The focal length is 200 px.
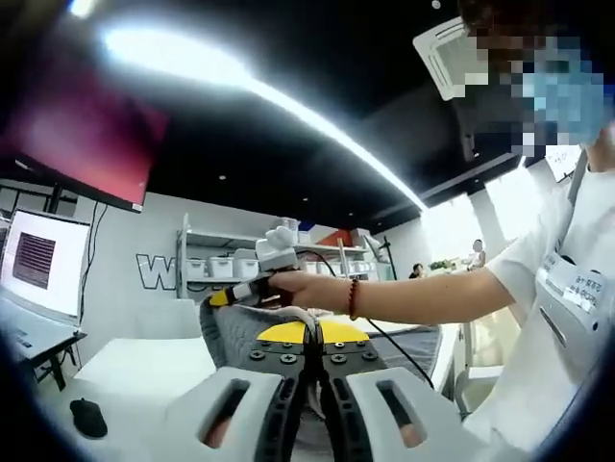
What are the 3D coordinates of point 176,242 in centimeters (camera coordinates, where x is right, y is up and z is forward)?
(-198.0, -17.1, 250.2)

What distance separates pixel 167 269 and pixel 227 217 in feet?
4.53

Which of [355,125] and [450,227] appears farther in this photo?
[450,227]

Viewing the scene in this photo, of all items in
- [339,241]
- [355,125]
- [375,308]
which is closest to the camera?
[375,308]

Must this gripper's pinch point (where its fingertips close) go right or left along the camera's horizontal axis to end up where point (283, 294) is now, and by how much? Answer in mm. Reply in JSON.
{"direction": "left", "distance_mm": 45}

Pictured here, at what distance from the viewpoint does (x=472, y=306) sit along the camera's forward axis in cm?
20.8

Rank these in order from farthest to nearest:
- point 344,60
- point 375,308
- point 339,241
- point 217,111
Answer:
1. point 339,241
2. point 217,111
3. point 344,60
4. point 375,308

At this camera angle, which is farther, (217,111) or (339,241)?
(339,241)

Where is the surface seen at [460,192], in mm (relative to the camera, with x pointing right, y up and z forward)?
(4146, 1063, 4439)

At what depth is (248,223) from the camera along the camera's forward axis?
354.8cm

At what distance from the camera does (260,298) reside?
1.107 ft

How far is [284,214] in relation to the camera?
13.327 ft

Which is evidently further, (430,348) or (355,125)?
(355,125)

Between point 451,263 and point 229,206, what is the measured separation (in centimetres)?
424.7

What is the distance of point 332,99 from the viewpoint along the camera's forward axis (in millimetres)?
1876

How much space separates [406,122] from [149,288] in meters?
4.13

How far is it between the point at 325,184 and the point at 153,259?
2.97 metres

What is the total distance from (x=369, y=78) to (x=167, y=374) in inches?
100.74

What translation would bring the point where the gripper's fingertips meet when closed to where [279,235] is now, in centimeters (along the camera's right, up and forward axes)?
(-5.4, 4.2, 23.1)

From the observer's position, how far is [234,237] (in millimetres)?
2578

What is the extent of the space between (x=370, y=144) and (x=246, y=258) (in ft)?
7.64

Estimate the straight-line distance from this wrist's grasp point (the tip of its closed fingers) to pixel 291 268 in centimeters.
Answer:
24.8

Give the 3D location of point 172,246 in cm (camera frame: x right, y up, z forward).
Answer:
(-201.0, -23.8, 243.8)

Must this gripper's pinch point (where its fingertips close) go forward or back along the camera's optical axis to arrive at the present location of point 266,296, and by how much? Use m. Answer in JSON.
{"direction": "forward", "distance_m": 0.220}

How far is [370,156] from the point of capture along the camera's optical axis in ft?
8.69

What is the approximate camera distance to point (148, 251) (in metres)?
2.13

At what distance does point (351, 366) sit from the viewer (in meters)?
0.06
